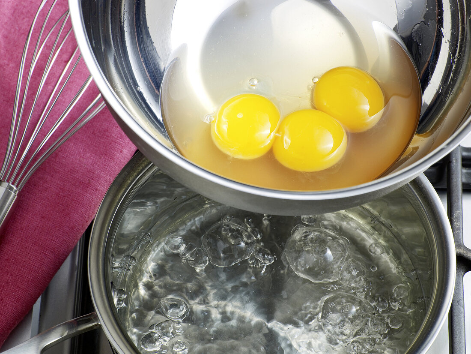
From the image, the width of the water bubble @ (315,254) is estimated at 1.5in.
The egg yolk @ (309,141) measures 1.6in across.
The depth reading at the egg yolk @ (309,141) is 15.8in.
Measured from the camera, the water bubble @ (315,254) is 18.6in away.
